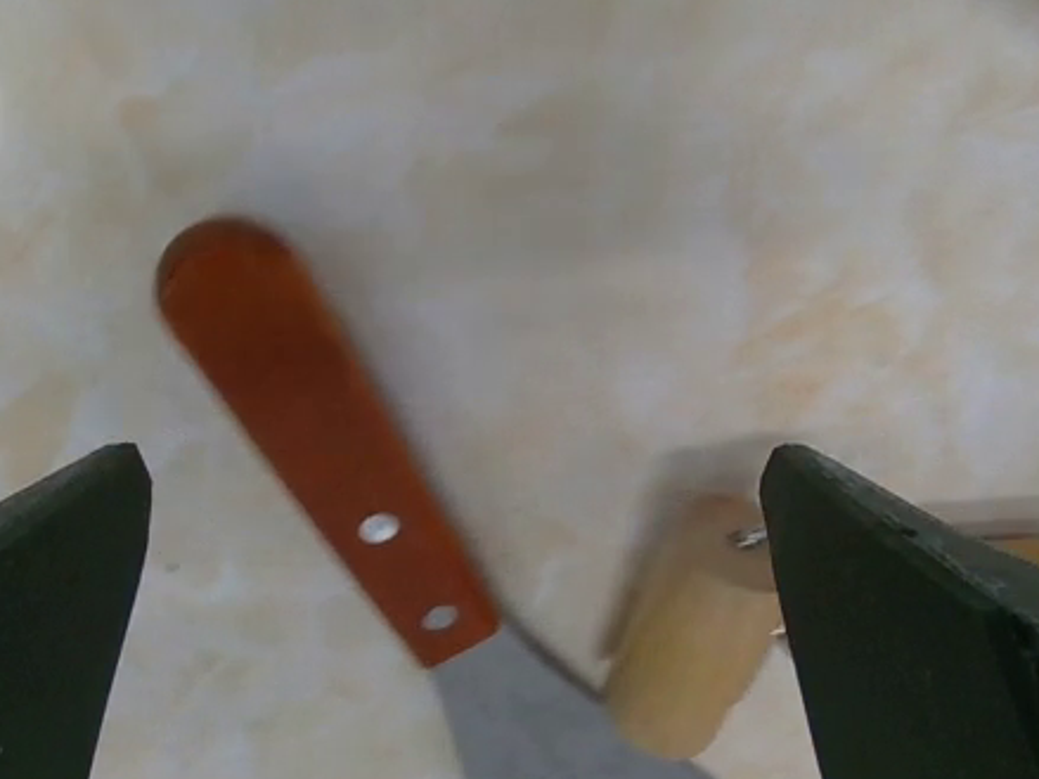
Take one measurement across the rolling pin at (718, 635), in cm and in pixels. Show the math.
Real size ≈ 3.1 cm
Edge pixels: (634, 598), (766, 657)
Size in the image = √((766 − 634)² + (657 − 598)²) = 145 px
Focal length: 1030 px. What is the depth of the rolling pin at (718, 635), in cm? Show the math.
Depth = focal length × real size ÷ size in the image = 1030 × 3.1 ÷ 145 = 22.0 cm
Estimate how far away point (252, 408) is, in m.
0.189
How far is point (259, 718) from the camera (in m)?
0.243
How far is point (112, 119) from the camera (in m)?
0.174
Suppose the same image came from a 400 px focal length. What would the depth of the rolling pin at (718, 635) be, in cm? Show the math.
Depth = focal length × real size ÷ size in the image = 400 × 3.1 ÷ 145 = 8.6 cm
